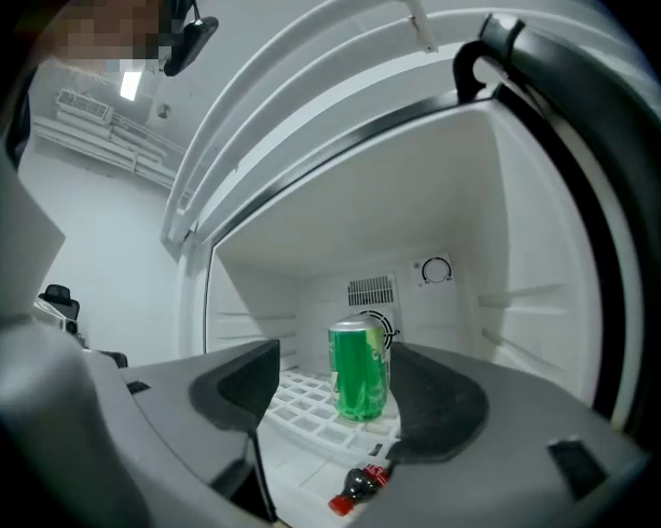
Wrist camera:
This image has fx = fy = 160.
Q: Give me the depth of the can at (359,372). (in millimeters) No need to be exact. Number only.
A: 148
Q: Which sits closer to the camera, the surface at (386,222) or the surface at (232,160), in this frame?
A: surface at (386,222)
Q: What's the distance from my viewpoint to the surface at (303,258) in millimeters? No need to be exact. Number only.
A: 280
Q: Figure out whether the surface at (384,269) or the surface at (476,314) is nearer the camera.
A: surface at (476,314)
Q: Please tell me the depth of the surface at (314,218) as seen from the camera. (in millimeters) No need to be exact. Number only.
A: 173
